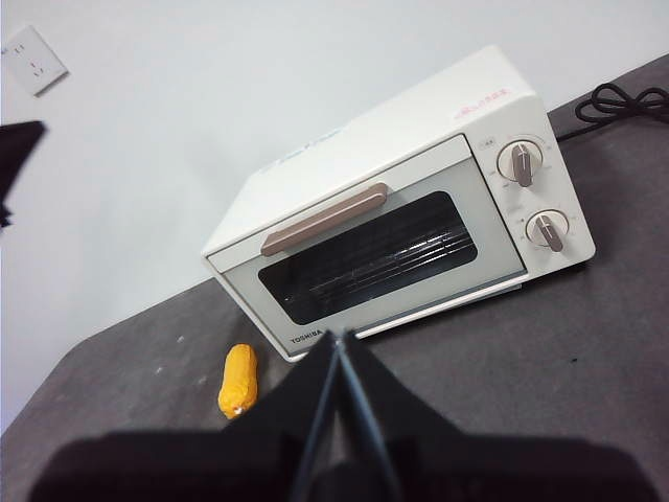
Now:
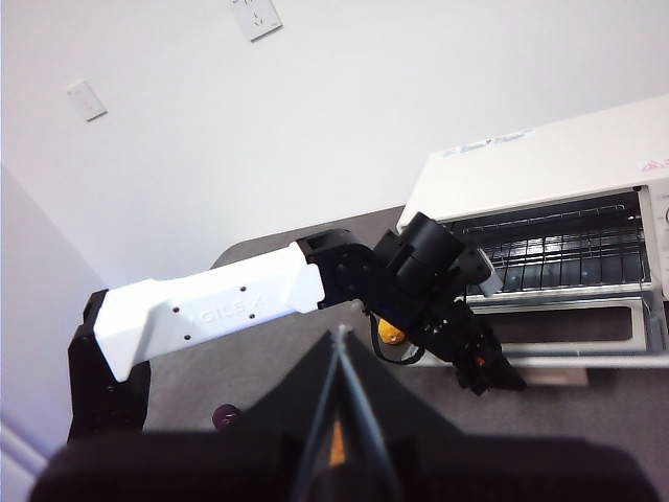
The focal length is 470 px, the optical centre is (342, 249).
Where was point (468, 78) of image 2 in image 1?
[290, 98]
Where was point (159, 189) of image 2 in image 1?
out of view
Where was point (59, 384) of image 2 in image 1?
out of view
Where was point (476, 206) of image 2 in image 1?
[287, 208]
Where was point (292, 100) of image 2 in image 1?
[101, 156]
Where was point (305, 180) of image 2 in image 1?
[142, 247]
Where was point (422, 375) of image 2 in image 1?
hidden
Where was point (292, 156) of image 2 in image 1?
[118, 222]
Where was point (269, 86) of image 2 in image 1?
[69, 144]
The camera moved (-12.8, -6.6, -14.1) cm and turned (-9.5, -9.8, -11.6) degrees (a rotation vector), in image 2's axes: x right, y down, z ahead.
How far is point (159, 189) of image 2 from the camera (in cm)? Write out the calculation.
In image 1: out of view, so can't triangulate
Depth by eye ≈ 130.7 cm
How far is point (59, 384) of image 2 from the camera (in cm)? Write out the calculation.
In image 1: out of view, so can't triangulate
Depth by eye ≈ 143.8 cm
